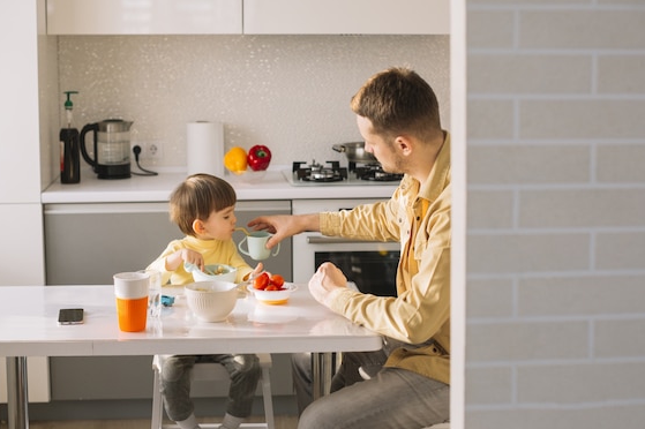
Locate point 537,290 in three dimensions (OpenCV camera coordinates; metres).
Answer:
(0.38, 0.13, 1.94)

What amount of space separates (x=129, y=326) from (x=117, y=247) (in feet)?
5.34

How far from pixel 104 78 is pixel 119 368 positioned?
49.1 inches

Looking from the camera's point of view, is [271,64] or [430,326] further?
[271,64]

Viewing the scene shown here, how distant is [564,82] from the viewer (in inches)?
75.3

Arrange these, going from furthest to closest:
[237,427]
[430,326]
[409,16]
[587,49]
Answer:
[409,16] > [237,427] > [430,326] > [587,49]

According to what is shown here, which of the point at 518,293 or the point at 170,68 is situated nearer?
the point at 518,293

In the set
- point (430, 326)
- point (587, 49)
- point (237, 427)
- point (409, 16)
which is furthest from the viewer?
point (409, 16)

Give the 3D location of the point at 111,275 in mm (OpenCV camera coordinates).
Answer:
(-798, 229, 4161)

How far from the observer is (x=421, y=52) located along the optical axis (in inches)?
188

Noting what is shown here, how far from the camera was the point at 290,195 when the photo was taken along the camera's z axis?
4139 mm

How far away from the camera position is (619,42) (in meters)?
1.92

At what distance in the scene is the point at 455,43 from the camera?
6.34 feet

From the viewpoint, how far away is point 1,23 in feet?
13.2

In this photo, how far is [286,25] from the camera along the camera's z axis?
4.30 metres

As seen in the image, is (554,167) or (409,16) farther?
(409,16)

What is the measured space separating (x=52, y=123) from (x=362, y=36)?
4.47 feet

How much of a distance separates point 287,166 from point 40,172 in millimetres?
1138

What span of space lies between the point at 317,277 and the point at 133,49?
2221mm

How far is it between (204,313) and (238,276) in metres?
0.49

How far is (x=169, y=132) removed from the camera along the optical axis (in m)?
4.74

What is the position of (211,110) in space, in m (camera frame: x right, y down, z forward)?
(-0.48, -0.45, 4.74)

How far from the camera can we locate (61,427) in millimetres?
4247
